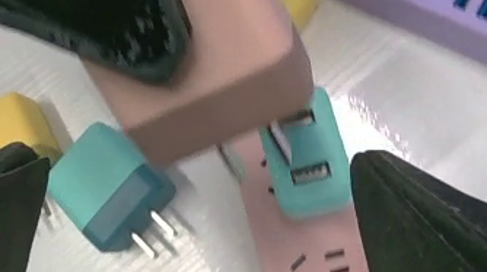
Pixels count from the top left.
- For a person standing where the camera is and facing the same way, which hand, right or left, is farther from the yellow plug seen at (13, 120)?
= right
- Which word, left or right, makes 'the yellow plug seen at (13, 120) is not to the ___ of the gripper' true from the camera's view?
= right
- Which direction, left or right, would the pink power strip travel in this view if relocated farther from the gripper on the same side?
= right
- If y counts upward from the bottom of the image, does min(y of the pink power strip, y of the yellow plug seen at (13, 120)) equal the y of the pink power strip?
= yes
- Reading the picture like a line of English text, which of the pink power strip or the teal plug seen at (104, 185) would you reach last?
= the pink power strip
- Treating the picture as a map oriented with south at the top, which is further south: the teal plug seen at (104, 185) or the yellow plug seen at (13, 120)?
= the yellow plug
